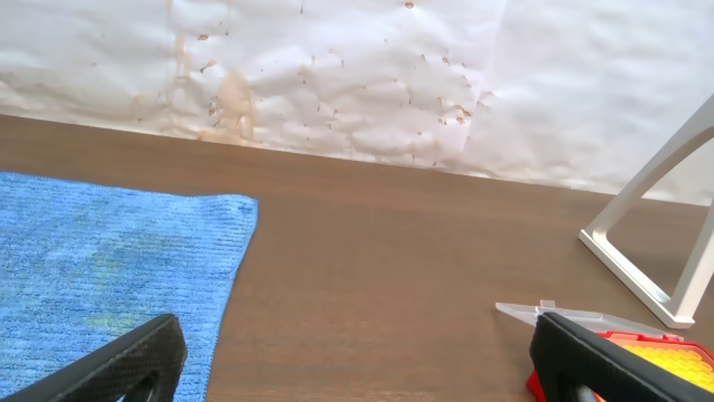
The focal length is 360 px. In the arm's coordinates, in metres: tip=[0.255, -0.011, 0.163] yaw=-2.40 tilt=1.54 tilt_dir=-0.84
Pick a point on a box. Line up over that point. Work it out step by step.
Box: at (669, 348)
Going straight down, the gripper lands: below the picture
Error right in the picture ≈ 0.258 m
Error up in the picture ≈ 0.132 m
Picture right, in the arm's axes = (cos(yaw), sin(yaw)) = (cos(-2.40), sin(-2.40)) = (-0.737, -0.675)
Picture up, in the arm's axes = (-sin(yaw), cos(yaw)) = (0.675, -0.737)
Move = error right * picture right + error up * picture up = 0.258 * (-0.737, -0.675) + 0.132 * (0.675, -0.737) = (-0.101, -0.271) m
Target = tip + move = (0.255, -0.011) + (-0.101, -0.271) = (0.154, -0.282) m
Distance to move = sqrt((-0.101)^2 + (-0.271)^2) = 0.289 m
Lined up before the move (within 0.02 m)? 0.289 >= 0.02, so no
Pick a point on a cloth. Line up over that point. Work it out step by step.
Cloth: at (102, 280)
Going straight down, the gripper lands: below the picture
Error right in the picture ≈ -0.197 m
Error up in the picture ≈ 0.157 m
Picture right, in the arm's axes = (cos(yaw), sin(yaw)) = (cos(-2.40), sin(-2.40)) = (-0.737, -0.675)
Picture up, in the arm's axes = (-sin(yaw), cos(yaw)) = (0.675, -0.737)
Move = error right * picture right + error up * picture up = -0.197 * (-0.737, -0.675) + 0.157 * (0.675, -0.737) = (0.251, 0.017) m
Target = tip + move = (0.255, -0.011) + (0.251, 0.017) = (0.506, 0.006) m
Distance to move = sqrt(0.251^2 + 0.017^2) = 0.252 m
Lined up before the move (within 0.02 m)? 0.252 >= 0.02, so no
